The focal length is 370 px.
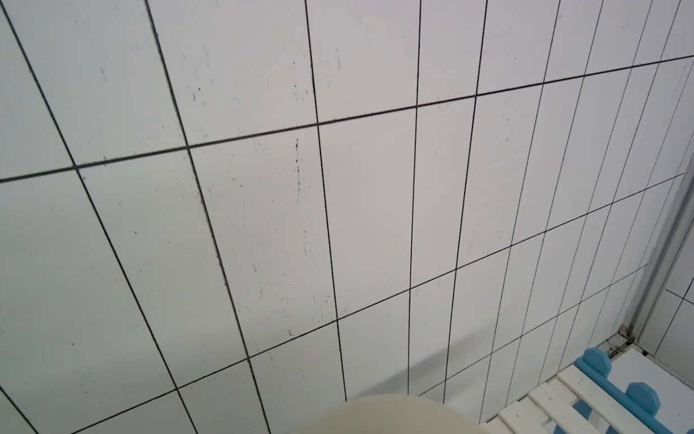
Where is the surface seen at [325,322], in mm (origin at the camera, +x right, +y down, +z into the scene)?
(-16, 85, 312)

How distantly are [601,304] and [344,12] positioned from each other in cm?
57.8

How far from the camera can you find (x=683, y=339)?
0.584 meters

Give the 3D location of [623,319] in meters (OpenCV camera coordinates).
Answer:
(0.502, 0.174, 0.630)

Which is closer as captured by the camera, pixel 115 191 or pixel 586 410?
pixel 115 191

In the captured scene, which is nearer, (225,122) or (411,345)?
(225,122)

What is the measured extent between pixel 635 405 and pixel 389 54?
280 mm

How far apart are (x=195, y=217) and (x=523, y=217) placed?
12.19 inches

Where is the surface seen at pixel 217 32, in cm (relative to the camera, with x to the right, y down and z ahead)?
(-6.5, -8.7, 20.5)

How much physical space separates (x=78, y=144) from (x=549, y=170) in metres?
0.376

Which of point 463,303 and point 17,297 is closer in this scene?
point 17,297

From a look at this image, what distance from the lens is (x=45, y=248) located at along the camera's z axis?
0.681 ft

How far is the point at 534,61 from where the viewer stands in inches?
11.96

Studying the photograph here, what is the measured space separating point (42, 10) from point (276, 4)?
0.332 ft

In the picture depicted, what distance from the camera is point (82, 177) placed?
0.203 meters

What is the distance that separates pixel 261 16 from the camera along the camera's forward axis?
0.211 meters

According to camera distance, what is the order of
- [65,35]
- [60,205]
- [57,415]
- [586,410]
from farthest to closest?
[586,410]
[57,415]
[60,205]
[65,35]

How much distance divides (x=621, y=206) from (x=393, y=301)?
1.146 ft

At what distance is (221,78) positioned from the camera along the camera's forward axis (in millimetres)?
214

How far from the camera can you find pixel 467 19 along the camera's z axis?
0.263m

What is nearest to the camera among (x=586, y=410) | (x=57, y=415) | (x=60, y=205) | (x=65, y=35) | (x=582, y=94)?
(x=65, y=35)

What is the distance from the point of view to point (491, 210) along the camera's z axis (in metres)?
0.351

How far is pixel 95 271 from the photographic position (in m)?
0.221
